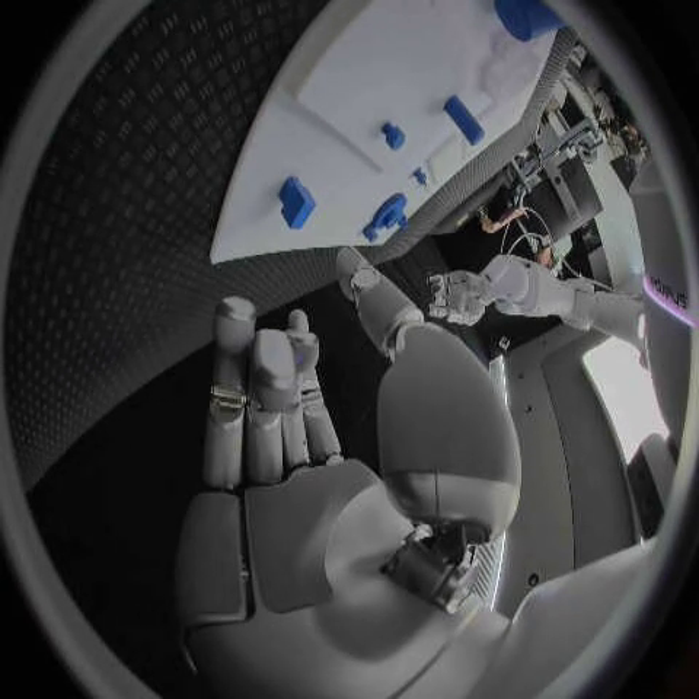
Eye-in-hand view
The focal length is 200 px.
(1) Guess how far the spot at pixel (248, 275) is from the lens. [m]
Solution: About 0.19 meters
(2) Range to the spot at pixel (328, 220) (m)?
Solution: About 0.20 meters
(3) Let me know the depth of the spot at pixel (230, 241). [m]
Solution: About 0.13 meters
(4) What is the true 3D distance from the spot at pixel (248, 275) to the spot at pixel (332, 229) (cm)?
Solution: About 11 centimeters
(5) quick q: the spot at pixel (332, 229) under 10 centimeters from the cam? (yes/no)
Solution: No
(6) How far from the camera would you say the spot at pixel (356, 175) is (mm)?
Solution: About 157 millimeters
